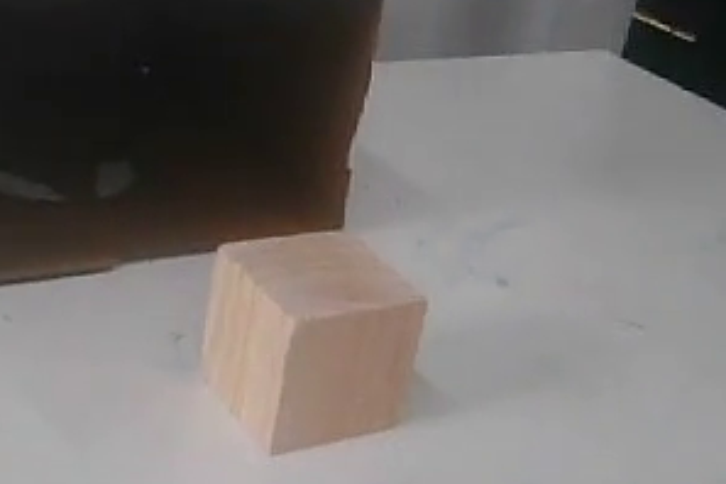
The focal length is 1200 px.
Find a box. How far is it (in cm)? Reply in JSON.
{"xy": [147, 59], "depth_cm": 52.9}
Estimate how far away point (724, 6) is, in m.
2.408
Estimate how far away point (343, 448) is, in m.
0.462
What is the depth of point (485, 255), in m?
0.647
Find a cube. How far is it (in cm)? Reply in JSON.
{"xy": [311, 321], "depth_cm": 42.4}
